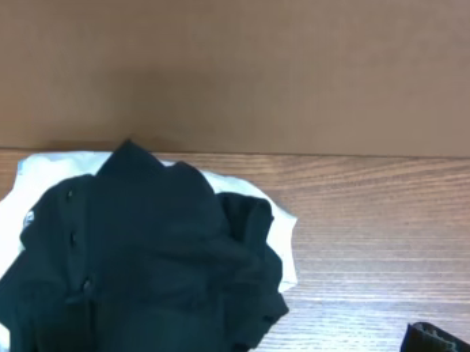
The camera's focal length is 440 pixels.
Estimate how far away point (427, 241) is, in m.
0.47
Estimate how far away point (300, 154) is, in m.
0.51
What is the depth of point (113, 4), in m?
0.29
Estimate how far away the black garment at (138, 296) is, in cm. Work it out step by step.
Physical size ≈ 19.9 cm
Edge pixels: (19, 255), (260, 339)
Apparent size = √((260 - 19)² + (339 - 255)²) = 255 px
Distance from the camera = focal length × physical size / apparent size = 440 × 19.9 / 255 = 34.3 cm
